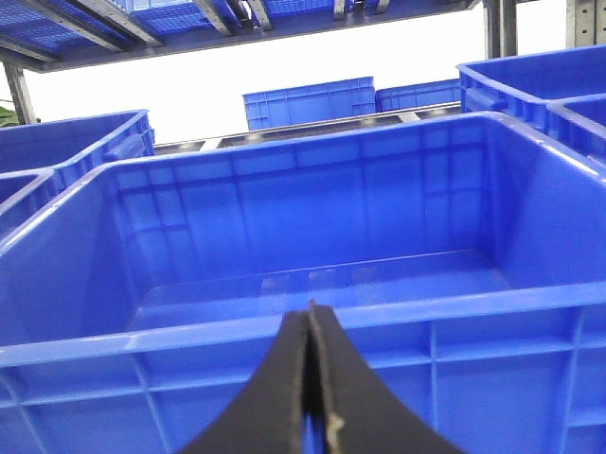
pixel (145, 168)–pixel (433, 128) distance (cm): 31.0
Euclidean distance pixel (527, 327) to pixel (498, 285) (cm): 28.9
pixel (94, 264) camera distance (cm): 44.9
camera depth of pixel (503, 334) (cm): 21.2
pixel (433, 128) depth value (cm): 48.8
